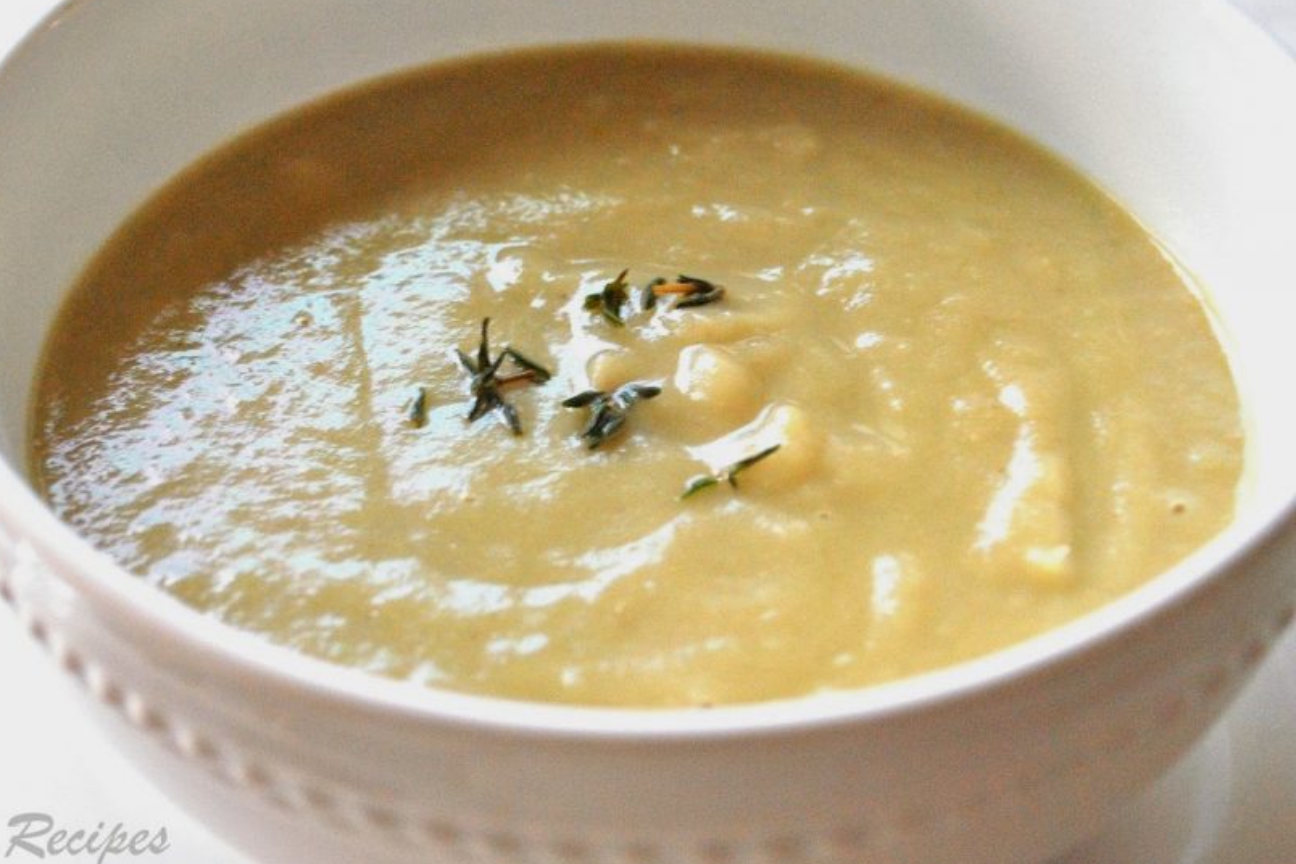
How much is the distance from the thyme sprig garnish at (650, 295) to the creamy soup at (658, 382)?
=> 14 millimetres
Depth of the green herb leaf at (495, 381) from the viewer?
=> 289 millimetres
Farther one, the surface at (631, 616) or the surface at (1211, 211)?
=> the surface at (1211, 211)
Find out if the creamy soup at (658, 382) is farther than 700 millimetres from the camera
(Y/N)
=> N
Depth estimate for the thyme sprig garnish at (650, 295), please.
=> 303 millimetres
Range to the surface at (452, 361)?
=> 295 millimetres
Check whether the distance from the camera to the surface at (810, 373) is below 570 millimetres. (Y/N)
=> Y
